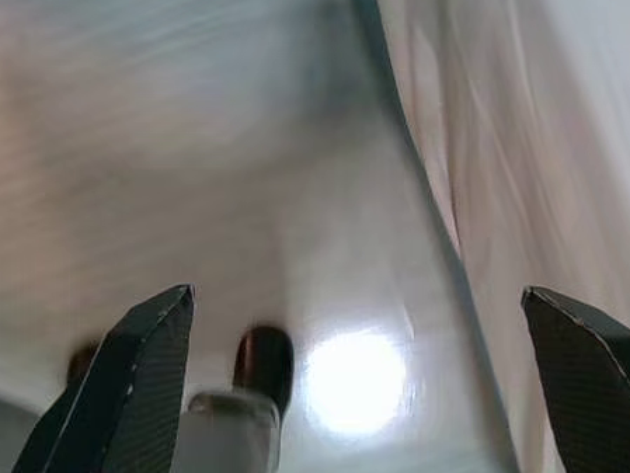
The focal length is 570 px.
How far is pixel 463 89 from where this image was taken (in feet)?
0.933

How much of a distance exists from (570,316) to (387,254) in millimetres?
545

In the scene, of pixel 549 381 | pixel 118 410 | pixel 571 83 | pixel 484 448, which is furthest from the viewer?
pixel 484 448

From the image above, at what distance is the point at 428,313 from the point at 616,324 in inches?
21.78

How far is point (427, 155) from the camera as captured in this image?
0.386 m

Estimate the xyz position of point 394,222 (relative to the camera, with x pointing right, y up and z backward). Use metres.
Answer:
(0.089, 0.016, -0.637)

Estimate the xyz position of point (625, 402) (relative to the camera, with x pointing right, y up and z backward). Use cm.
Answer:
(4.3, -2.3, -7.9)

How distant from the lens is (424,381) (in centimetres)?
63.4

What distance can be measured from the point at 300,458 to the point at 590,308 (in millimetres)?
600

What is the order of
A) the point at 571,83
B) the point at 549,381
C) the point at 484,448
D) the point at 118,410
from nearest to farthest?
the point at 118,410
the point at 549,381
the point at 571,83
the point at 484,448

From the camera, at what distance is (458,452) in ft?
2.065

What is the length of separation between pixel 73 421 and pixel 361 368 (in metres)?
0.587

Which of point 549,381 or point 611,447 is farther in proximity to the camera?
point 549,381

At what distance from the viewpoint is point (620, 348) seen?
84 millimetres

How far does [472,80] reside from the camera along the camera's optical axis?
0.271 m

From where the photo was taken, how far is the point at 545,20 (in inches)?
8.20

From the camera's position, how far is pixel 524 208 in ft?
0.852

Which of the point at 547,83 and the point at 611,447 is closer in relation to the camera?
the point at 611,447

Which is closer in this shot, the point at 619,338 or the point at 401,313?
the point at 619,338

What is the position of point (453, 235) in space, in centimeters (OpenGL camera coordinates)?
(9.4, 0.1, -38.7)

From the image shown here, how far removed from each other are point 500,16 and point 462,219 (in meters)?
0.157

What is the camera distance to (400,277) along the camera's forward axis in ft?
2.088

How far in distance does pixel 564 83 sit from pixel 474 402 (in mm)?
487
